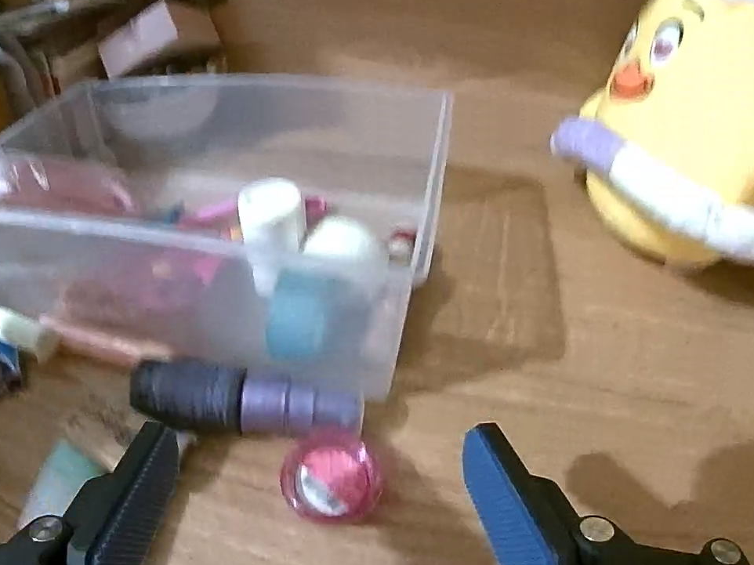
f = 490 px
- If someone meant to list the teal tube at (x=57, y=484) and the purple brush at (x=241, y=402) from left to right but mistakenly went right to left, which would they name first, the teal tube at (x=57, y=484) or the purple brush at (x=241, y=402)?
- the purple brush
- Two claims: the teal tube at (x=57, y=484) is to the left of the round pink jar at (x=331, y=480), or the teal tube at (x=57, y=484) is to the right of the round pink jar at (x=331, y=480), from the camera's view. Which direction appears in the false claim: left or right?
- right
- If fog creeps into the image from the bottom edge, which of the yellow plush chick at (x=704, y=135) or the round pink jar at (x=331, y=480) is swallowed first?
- the round pink jar
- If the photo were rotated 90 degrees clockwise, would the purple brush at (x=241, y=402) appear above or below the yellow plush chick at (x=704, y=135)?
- above
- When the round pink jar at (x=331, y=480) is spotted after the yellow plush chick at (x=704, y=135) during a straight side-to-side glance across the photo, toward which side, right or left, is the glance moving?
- left
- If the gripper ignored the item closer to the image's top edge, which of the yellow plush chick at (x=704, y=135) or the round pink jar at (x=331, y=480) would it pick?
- the round pink jar
